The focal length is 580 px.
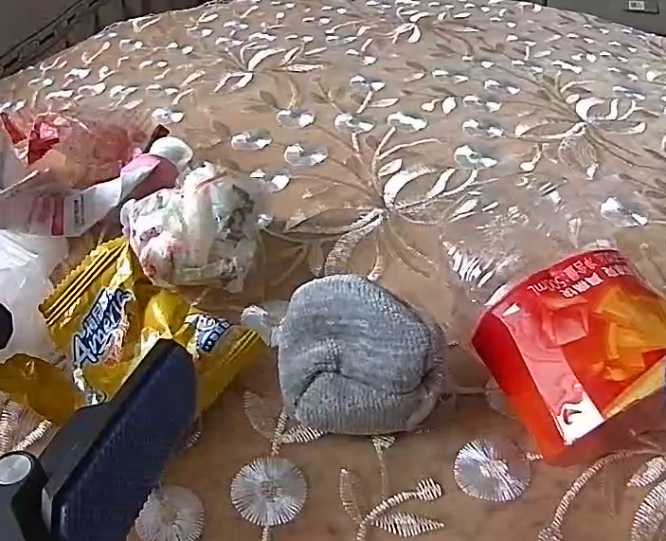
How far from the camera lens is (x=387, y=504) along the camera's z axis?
0.567 feet

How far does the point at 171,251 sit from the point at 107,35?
0.363 metres

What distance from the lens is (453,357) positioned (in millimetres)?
213

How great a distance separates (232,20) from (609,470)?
478 mm

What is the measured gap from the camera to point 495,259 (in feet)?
0.818

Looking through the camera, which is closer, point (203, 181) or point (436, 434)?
point (436, 434)

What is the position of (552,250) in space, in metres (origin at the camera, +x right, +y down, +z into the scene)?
(0.098, -0.008, 0.250)

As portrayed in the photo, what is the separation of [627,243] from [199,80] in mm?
312

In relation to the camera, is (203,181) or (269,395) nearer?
(269,395)

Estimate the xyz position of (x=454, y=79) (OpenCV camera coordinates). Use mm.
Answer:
(83, -133, 385)

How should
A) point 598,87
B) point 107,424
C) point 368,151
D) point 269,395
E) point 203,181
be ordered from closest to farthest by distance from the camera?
point 107,424 → point 269,395 → point 203,181 → point 368,151 → point 598,87

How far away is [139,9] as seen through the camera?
82.4 cm

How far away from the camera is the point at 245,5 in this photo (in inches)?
20.76

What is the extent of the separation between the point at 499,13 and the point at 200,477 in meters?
0.472

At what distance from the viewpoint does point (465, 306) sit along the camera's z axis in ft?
0.756

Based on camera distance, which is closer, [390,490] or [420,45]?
[390,490]

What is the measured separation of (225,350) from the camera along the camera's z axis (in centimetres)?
20.1

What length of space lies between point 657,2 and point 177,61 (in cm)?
113.9

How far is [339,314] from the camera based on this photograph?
177 millimetres

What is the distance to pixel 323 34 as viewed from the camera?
46.4cm

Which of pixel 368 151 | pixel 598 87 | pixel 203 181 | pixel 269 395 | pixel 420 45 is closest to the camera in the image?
pixel 269 395

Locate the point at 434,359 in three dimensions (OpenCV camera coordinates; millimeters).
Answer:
(28, 26, 164)

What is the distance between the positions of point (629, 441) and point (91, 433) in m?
0.169
